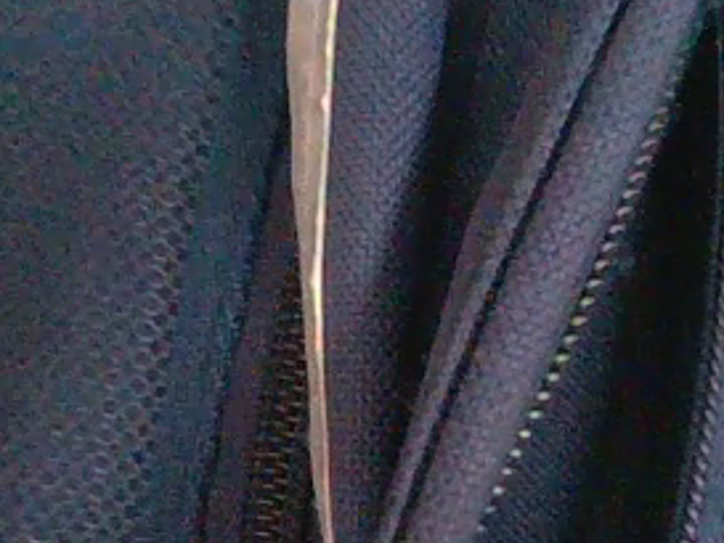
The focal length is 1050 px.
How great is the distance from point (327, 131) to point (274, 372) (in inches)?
0.94

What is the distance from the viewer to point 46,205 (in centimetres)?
11.1

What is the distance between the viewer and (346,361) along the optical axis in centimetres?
9.1

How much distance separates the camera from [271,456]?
9.9 cm

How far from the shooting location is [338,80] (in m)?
0.10

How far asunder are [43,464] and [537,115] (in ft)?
0.19

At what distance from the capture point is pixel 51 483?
0.10m

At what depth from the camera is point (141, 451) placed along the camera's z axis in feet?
0.33

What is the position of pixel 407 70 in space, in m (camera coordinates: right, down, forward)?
(0.004, -0.018, 0.098)

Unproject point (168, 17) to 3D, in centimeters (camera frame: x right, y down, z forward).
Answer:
(-2.1, -2.8, 11.7)

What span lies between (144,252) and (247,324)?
13mm

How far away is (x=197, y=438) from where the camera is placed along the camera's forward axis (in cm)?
10.2

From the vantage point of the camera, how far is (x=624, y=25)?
0.262ft

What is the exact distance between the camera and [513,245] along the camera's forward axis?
0.08m

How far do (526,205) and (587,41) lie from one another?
1.3 cm

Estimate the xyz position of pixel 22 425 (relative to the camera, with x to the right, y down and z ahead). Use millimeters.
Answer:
(-34, 15, 102)
